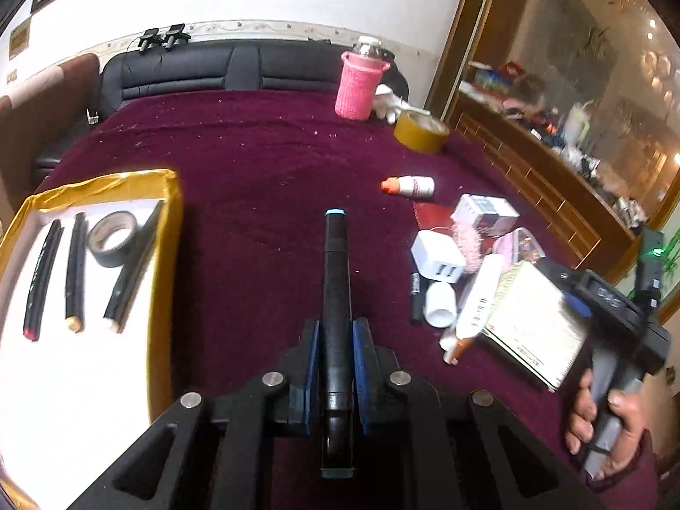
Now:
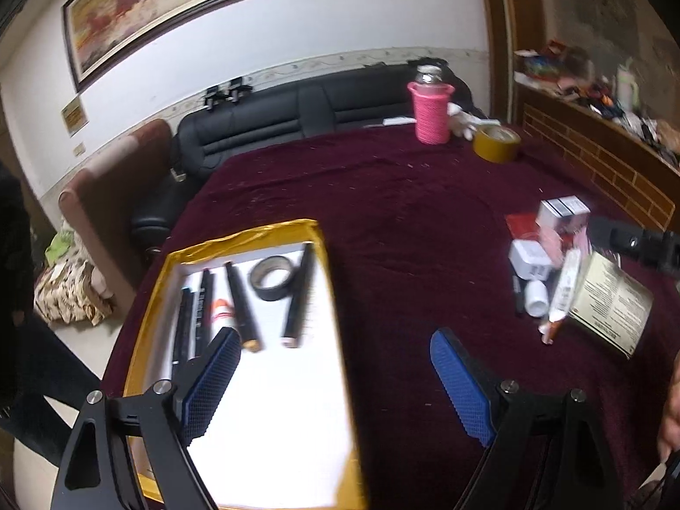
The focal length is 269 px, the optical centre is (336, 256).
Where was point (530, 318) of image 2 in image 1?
[429, 328]
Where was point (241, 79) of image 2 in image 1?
[182, 26]
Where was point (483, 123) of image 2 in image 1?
[412, 110]
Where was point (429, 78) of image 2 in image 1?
[366, 50]
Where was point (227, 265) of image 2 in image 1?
[78, 217]
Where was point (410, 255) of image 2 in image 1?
[283, 227]
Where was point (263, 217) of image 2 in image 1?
[136, 163]
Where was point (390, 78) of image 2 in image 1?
[330, 55]
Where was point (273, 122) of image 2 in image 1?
[197, 76]
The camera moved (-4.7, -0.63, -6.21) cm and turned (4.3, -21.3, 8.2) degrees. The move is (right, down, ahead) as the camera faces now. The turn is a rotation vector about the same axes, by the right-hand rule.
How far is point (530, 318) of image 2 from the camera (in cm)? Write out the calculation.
In image 1: (429, 328)
Lens distortion: too large to triangulate
Estimated depth: about 22.4 cm
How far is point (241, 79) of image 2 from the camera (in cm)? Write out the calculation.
In image 1: (182, 26)
Lens distortion: too large to triangulate
Estimated depth: about 132.1 cm
